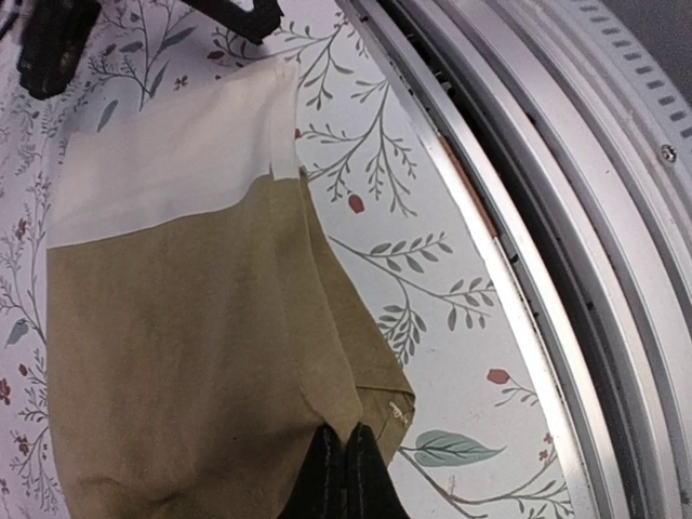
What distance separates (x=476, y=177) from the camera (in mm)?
165

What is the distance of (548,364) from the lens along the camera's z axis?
13.9cm

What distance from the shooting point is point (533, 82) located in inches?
6.05

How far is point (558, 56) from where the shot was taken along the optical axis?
15.6 centimetres

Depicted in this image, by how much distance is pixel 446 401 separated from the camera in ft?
0.41

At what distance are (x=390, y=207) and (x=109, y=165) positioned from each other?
0.15 m

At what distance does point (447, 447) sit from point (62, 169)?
0.841ft

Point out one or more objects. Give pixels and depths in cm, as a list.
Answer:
- olive cloth (184, 335): 13.3 cm

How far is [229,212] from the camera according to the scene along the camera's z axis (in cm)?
14.7

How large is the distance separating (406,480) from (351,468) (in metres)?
0.06

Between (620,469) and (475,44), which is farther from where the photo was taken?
(475,44)

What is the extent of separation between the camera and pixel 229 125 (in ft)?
0.55

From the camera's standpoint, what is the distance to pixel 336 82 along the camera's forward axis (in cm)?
16.7

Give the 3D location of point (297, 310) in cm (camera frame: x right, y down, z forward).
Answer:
(-1.6, 2.0, 12.6)

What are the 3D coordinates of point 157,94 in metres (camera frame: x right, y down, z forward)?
(-0.108, -0.093, 0.183)

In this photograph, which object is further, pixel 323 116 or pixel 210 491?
pixel 323 116

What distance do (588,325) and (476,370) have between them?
6.6cm
